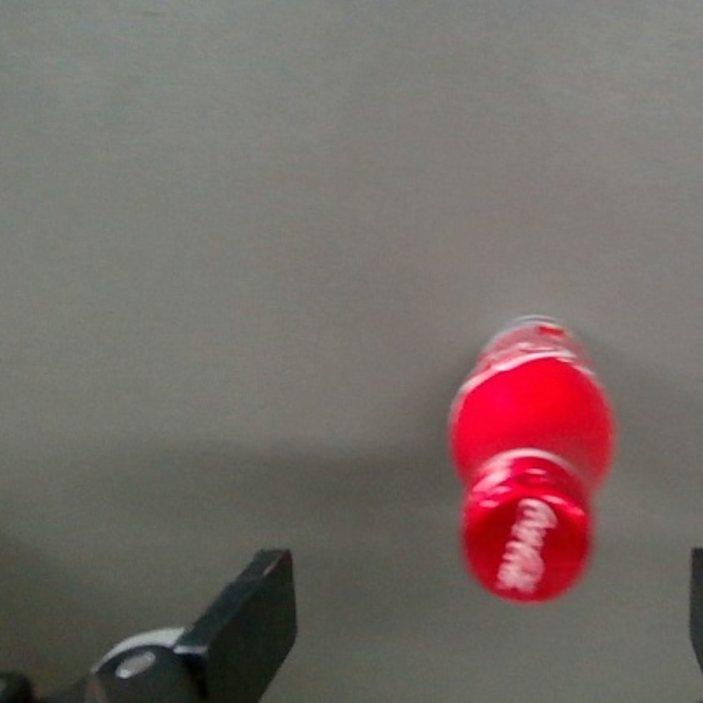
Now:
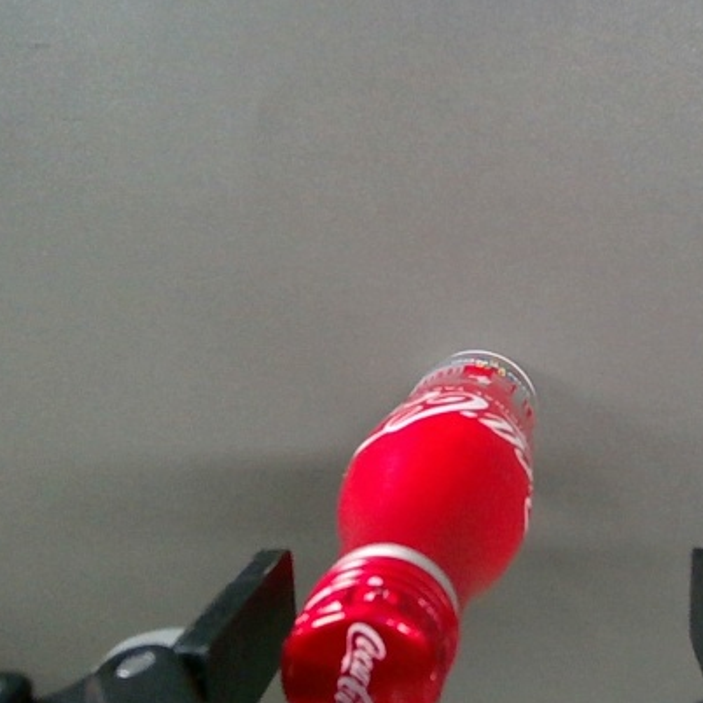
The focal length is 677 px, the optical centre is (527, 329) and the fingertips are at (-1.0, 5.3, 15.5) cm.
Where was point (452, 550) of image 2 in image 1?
[579, 457]
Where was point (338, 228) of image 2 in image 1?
[419, 197]
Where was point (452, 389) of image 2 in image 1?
[537, 341]
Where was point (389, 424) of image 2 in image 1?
[493, 366]
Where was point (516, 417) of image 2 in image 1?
[589, 371]
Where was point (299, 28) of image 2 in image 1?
[395, 11]
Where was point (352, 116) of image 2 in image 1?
[439, 94]
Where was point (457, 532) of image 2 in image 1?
[579, 445]
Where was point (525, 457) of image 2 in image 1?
[605, 402]
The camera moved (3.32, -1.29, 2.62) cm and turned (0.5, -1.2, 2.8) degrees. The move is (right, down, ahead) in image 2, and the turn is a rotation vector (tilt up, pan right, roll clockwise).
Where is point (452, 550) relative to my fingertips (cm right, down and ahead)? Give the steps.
In image 1: (579, 457)
Lens distortion: small
Without the rotation = (579, 457) rotated by (-0.5, 1.2, -2.8) degrees = (600, 460)
Shift in x = 600 - 452 = 148 px
Pixels from centre = 600 - 527 = 73 px
Depth = (focal length · move right - pixels from centre · move ahead) / shift = (677 · 3.32 - 73 · 2.62) / 148 = (2247.64 - 191.26) / 148 = 2056.38 / 148 = 13.9 cm
Right of the camera = (x - centre x) · depth / focal length = (452 - 527) · 13.9 / 677 = -1.5 cm
Down from the camera = (y - centre y) · depth / focal length = (550 - 329) · 13.9 / 677 = 4.5 cm
Offset = (right, down, depth) - fingertips = (-1.5, 4.5, 13.9) - (-1.0, 5.3, 15.5) = (-0.5, -0.8, -1.6) cm
Is that point where the fingertips would close? yes
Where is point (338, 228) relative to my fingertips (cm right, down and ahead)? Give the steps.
In image 1: (419, 197)
Lens distortion: small
Without the rotation = (419, 197) rotated by (-0.5, 1.2, -2.8) degrees = (428, 209)
Shift in x = 428 - 338 = 90 px
Pixels from centre = 428 - 527 = -99 px
Depth = (focal length · move right - pixels from centre · move ahead) / shift = (677 · 3.32 - (-99) · 2.62) / 90 = (2247.64 - (-259.38)) / 90 = 2507.02 / 90 = 27.9 cm
Right of the camera = (x - centre x) · depth / focal length = (338 - 527) · 27.9 / 677 = -7.8 cm
Down from the camera = (y - centre y) · depth / focal length = (228 - 329) · 27.9 / 677 = -4.2 cm
Offset = (right, down, depth) - fingertips = (-7.8, -4.2, 27.9) - (-1.0, 5.3, 15.5) = (-6.8, -9.5, 12.4) cm
Is that point where the fingertips would close? no
